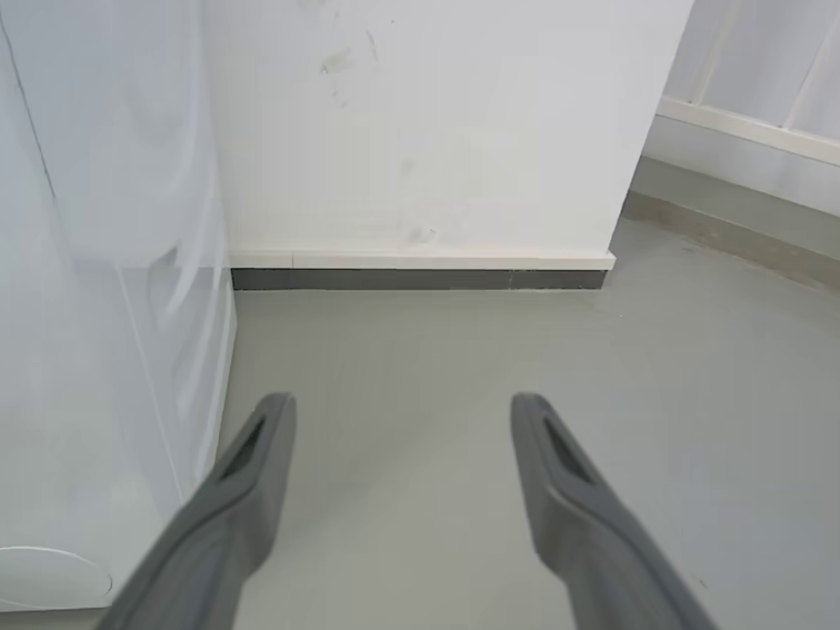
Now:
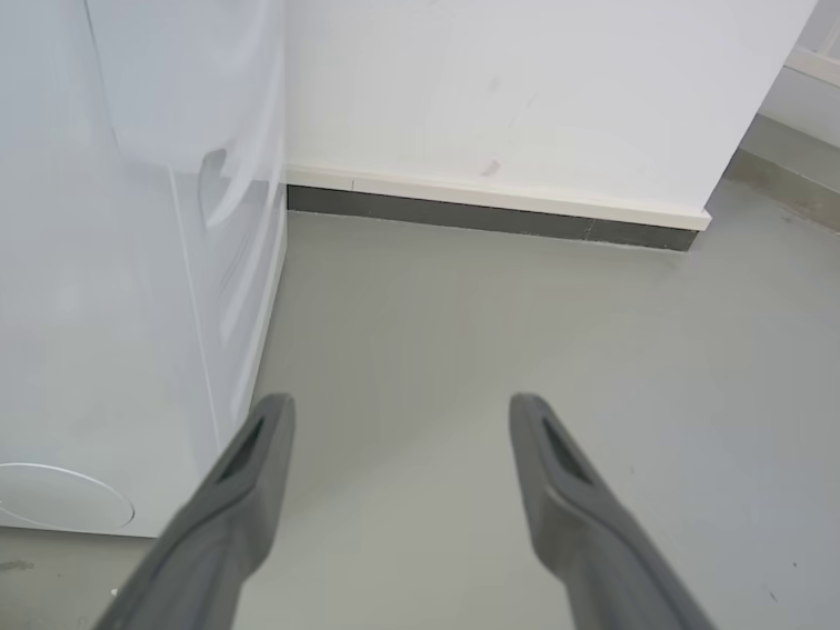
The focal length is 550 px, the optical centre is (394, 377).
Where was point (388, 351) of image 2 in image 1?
[339, 409]
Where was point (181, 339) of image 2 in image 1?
[145, 418]
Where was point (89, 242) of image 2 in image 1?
[64, 348]
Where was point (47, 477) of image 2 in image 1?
[31, 557]
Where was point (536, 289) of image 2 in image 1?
[469, 337]
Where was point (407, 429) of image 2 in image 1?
[362, 477]
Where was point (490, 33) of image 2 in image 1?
[398, 123]
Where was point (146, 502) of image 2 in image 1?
[124, 570]
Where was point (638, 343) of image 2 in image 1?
[565, 375]
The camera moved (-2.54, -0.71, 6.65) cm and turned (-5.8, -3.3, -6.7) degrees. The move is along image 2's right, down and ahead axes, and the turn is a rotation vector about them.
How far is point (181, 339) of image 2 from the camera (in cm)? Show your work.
Same point in image 1: (145, 418)
Lens distortion: small
Without the rotation = (145, 418) rotated by (5.8, 3.3, 6.7) degrees = (182, 335)
Shift in y = 335 - 339 = -4 px, too small to triangulate
Depth by eye ≈ 33.1 cm
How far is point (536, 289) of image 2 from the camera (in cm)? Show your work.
Same point in image 1: (469, 337)
Lens distortion: small
Without the rotation = (469, 337) rotated by (5.8, 3.3, 6.7) degrees = (510, 291)
Shift in x = 510 - 536 = -26 px
Pixels from centre = 510 - 394 = 116 px
Depth = (focal length × move right - pixels from centre × move ahead) / shift = (550 × (-2.54) - 116 × 6.65) / (-26) = (-1397 - 771.4) / (-26) = -2168.4 / (-26) = 83.4 cm
